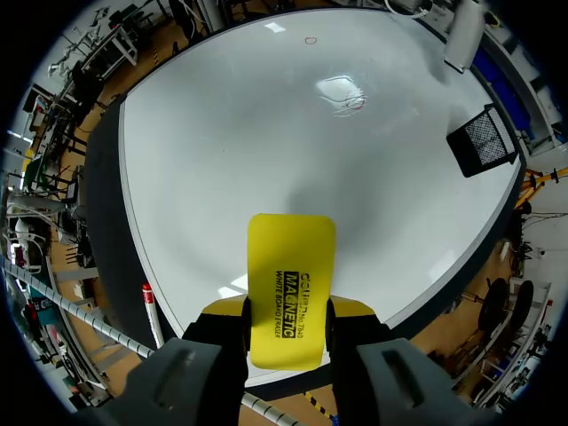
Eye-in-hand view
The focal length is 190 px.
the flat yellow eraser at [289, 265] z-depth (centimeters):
9.5
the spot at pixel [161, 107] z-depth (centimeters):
21.3
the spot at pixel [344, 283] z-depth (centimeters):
18.3
